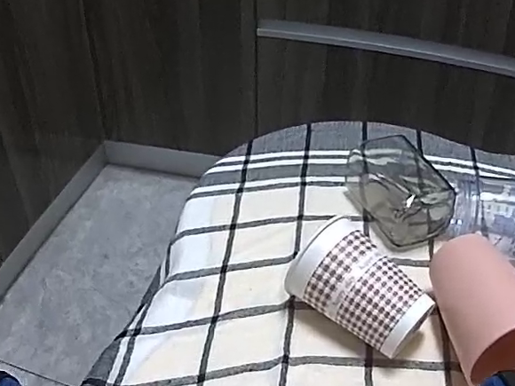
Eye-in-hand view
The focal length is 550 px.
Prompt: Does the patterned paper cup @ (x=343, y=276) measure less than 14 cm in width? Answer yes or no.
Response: Yes.

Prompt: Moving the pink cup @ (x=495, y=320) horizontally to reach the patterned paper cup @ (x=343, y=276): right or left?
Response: Left.

